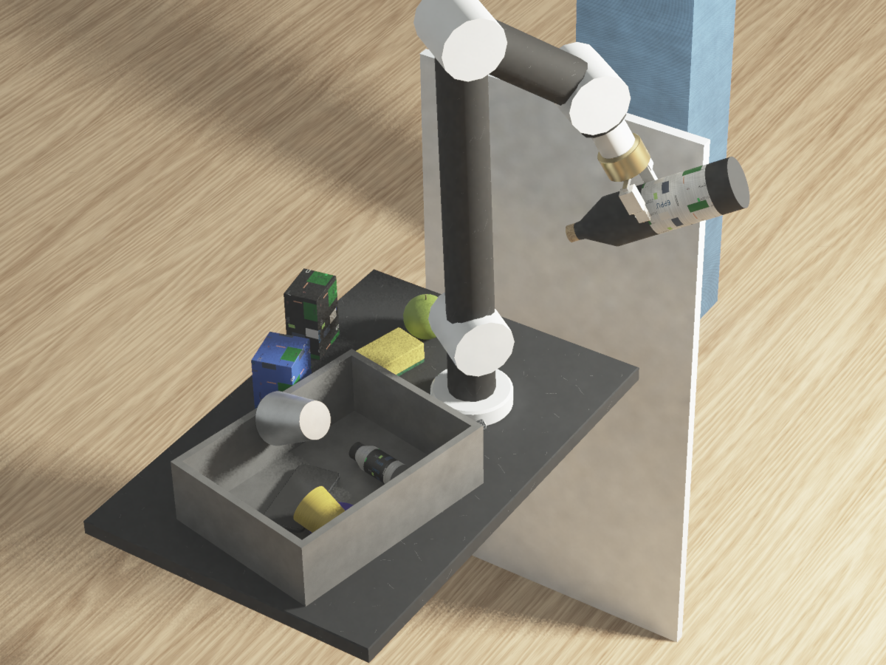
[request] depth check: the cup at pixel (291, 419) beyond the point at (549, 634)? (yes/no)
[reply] no
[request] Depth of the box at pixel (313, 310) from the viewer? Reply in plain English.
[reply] Its depth is about 14.0 ft.
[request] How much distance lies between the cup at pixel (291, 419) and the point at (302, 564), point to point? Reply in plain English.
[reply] That's roughly 0.9 ft.
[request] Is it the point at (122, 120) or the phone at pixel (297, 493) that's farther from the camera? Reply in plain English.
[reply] It would be the point at (122, 120).
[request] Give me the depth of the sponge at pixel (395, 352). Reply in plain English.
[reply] Roughly 14.0 ft.
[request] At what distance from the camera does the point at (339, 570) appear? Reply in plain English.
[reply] It's 12.6 ft away.
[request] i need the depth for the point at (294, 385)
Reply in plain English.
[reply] 13.4 ft.
